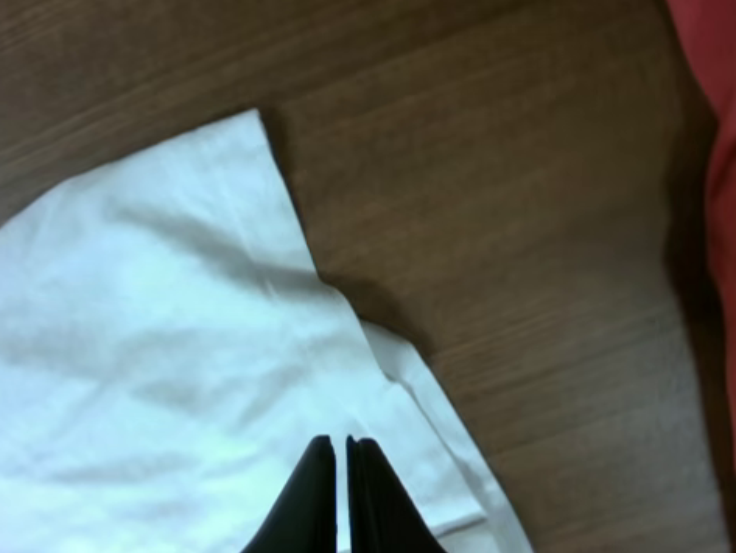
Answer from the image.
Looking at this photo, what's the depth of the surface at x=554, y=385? 22.0 cm.
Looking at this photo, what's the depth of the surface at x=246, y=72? 19.8 cm.
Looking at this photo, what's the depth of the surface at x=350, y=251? 21.0 cm.
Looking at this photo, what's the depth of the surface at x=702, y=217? 21.0 cm.
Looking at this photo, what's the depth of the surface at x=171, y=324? 21.4 cm.
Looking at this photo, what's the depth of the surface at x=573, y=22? 19.8 cm.
